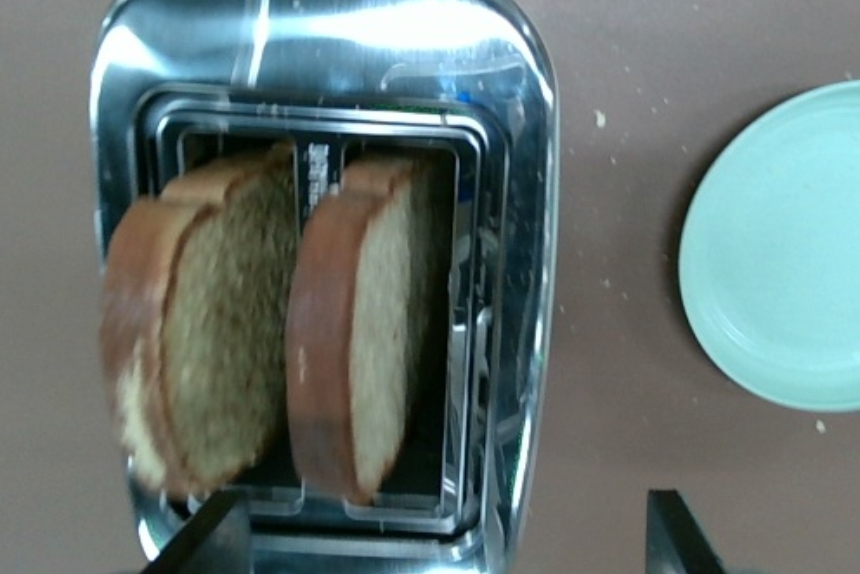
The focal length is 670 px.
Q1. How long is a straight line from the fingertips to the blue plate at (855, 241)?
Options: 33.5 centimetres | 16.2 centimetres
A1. 33.5 centimetres

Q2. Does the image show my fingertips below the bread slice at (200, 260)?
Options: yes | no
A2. yes

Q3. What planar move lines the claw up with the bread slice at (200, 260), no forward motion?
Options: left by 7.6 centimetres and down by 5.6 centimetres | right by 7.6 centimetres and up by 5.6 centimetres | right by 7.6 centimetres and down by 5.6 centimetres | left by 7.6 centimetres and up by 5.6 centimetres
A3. left by 7.6 centimetres and up by 5.6 centimetres

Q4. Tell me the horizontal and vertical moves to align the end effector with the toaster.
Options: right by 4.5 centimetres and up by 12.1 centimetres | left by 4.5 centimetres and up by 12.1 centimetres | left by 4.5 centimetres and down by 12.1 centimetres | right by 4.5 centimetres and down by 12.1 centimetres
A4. left by 4.5 centimetres and up by 12.1 centimetres

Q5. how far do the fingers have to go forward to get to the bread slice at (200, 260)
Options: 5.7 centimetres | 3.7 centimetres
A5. 3.7 centimetres

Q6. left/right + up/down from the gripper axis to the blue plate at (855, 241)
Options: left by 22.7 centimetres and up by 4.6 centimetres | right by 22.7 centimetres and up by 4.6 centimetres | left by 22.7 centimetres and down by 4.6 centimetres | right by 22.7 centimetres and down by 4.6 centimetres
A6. right by 22.7 centimetres and up by 4.6 centimetres

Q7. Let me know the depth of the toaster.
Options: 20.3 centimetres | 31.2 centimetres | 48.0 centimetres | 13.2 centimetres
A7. 20.3 centimetres

